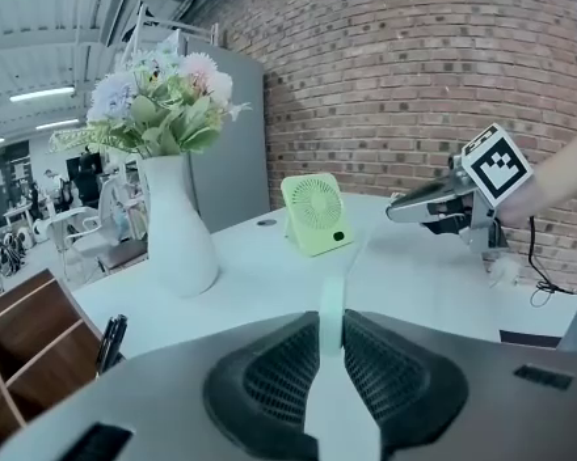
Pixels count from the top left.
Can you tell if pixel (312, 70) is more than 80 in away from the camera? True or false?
false

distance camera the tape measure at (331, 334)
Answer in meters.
0.106 m

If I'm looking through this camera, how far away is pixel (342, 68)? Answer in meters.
0.770 m

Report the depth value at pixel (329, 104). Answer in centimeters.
88.5 cm

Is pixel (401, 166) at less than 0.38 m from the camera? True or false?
false

